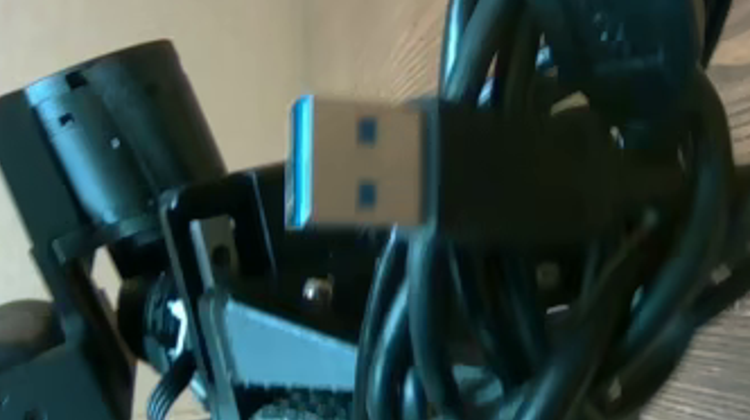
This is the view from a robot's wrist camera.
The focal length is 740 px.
estimated width of the connector @ (x=468, y=172):
1.5 centimeters
